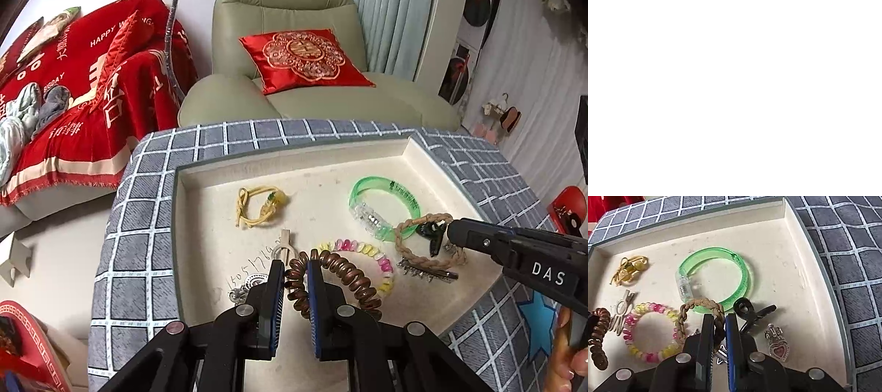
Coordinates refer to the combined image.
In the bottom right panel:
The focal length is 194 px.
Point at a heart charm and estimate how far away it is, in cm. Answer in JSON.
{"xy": [778, 345], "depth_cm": 14.9}
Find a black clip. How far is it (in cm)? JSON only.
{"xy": [751, 312], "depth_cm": 15.8}
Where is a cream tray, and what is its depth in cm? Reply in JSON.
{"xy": [811, 265], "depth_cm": 17.0}
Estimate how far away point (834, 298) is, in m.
0.132
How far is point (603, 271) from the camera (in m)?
0.260
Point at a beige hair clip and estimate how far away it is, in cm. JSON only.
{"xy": [622, 308], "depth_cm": 20.5}
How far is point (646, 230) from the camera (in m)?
0.243
